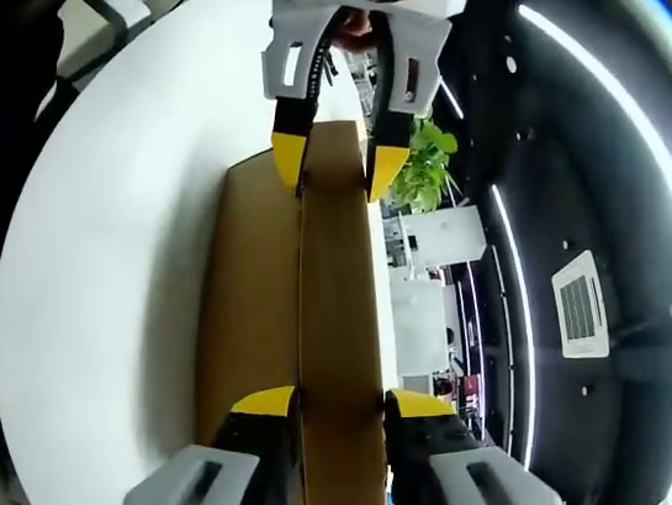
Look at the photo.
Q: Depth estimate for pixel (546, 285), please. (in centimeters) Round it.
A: Approx. 269 cm.
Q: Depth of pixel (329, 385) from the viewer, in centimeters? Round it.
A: Approx. 11 cm.
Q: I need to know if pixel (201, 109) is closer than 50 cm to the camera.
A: Yes.
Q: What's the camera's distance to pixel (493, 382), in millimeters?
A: Approx. 4498 mm.
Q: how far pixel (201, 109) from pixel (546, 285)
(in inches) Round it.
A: Approx. 156 in.
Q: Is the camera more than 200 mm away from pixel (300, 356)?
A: No.
